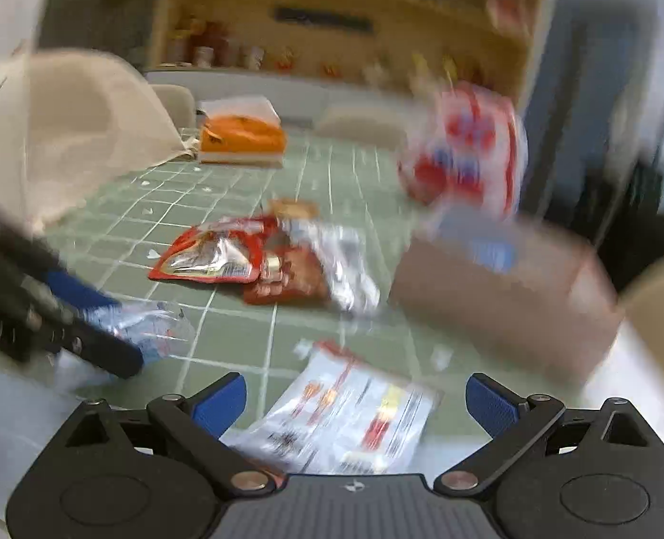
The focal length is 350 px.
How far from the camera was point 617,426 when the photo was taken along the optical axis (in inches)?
2.45

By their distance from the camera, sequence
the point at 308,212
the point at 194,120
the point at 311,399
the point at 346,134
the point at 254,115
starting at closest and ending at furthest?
the point at 311,399 → the point at 308,212 → the point at 254,115 → the point at 346,134 → the point at 194,120

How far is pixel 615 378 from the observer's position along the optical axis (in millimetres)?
266

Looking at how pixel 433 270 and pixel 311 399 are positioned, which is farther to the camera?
pixel 433 270

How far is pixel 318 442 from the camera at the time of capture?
18.4cm

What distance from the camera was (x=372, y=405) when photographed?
213 millimetres

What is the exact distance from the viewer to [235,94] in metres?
1.411

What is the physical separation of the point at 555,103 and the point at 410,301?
2.812 metres

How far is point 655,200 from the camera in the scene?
5.133 feet

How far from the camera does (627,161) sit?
1.749m

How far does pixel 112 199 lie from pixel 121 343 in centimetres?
36.5

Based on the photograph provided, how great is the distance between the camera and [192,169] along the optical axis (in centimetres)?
56.3

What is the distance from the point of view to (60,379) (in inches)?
6.84

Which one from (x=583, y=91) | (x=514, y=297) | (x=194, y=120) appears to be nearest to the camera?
(x=514, y=297)

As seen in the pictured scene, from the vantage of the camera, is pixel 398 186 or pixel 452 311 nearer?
pixel 452 311

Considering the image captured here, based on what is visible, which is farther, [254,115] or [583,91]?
[583,91]

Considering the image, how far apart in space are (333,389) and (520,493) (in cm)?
18.3

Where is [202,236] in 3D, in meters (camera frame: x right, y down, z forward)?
(-0.128, -0.033, 0.336)

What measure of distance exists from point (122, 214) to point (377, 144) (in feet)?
2.886

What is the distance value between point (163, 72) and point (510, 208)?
1.558 m

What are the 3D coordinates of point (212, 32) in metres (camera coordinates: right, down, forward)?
(-0.620, -1.203, 1.438)

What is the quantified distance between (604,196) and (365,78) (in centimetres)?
180.9

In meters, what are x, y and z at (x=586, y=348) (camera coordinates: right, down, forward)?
(0.225, 0.067, 0.252)
